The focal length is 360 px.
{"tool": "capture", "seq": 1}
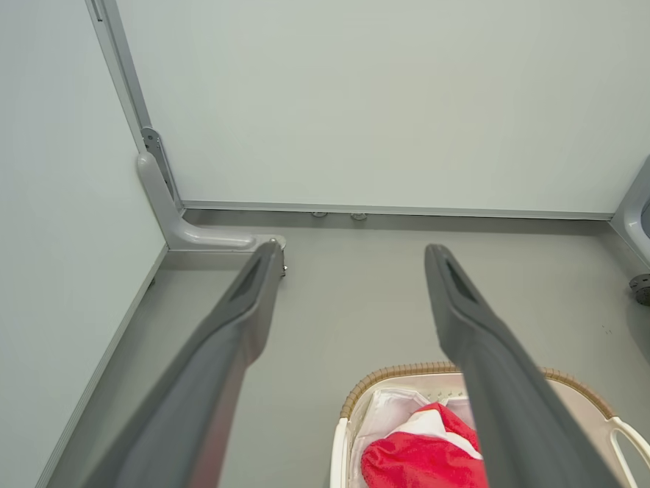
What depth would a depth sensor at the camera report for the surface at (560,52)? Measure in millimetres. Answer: 535
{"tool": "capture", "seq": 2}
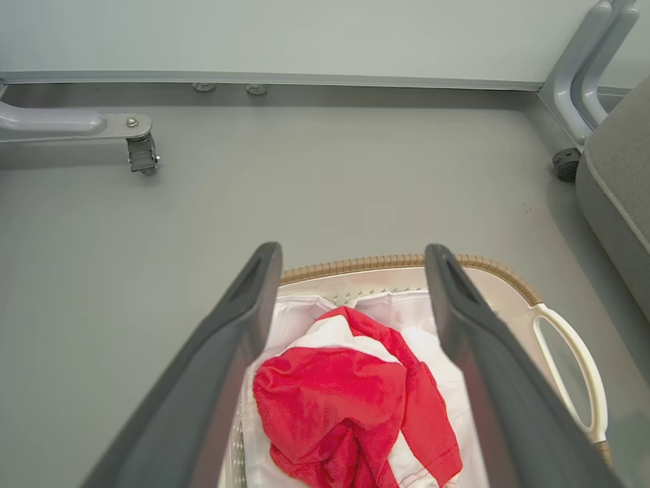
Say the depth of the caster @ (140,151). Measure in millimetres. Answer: 504
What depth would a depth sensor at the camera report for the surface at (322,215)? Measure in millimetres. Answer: 539
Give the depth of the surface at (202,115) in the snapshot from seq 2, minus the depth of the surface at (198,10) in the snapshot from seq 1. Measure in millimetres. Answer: 105
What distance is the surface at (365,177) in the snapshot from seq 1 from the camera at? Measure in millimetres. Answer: 699
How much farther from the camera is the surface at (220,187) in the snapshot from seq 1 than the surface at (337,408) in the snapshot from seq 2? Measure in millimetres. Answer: 452
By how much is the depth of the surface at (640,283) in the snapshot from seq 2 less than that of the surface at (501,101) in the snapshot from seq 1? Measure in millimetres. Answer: 143
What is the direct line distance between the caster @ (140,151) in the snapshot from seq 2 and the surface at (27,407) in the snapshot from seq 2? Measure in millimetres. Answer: 329
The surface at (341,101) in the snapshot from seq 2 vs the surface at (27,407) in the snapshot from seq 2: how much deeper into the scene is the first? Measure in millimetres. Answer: 315
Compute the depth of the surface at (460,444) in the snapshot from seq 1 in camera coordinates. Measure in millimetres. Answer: 382
